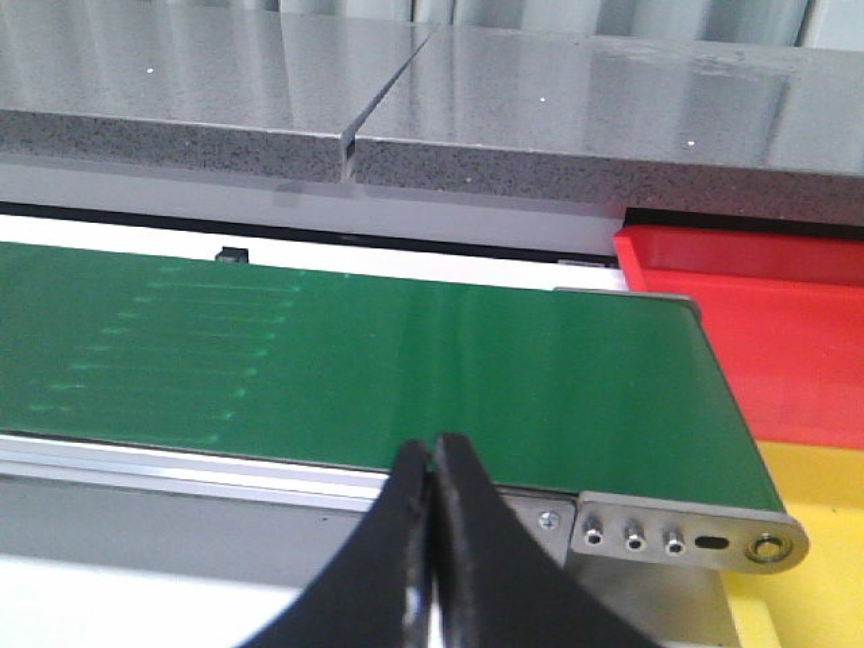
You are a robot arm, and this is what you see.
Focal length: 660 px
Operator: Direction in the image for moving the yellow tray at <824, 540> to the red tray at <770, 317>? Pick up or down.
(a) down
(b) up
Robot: (b)
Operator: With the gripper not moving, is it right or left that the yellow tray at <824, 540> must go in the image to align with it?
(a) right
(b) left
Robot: (b)
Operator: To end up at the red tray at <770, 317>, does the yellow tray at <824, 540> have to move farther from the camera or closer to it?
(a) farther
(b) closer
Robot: (a)
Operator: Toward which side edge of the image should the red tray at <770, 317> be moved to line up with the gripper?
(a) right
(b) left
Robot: (b)
